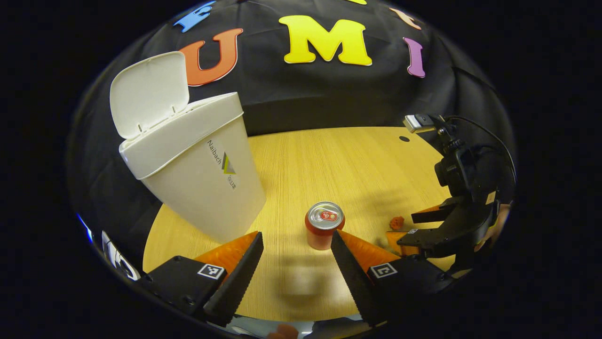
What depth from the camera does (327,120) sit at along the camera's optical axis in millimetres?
570

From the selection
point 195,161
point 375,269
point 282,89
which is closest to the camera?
point 375,269

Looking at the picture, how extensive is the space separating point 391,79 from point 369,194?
546 mm

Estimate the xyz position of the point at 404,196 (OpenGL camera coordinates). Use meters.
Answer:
(0.267, -0.065, -0.310)

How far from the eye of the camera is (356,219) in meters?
0.289

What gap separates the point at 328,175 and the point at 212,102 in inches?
13.27

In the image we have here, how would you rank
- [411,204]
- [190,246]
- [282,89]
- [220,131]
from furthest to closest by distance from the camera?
[282,89]
[411,204]
[190,246]
[220,131]

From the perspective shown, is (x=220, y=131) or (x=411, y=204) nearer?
(x=220, y=131)

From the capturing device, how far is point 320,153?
1.589 feet

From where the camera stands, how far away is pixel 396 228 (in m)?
0.246

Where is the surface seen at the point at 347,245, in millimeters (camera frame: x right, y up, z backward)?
(41, -69, -109)

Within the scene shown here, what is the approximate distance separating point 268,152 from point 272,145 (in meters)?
0.051

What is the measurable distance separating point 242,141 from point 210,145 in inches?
2.73

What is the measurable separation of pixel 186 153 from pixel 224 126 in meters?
0.070

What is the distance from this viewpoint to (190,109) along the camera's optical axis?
0.229 meters

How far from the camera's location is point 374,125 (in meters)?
0.595

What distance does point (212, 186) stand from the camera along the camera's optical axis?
0.190 metres

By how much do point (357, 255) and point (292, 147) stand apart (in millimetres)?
467

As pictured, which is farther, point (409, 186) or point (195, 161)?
point (409, 186)

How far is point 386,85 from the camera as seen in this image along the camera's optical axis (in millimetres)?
442

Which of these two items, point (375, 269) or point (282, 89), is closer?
point (375, 269)

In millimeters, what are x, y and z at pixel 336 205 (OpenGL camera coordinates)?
(52, -53, -205)

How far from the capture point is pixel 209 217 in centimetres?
19.5
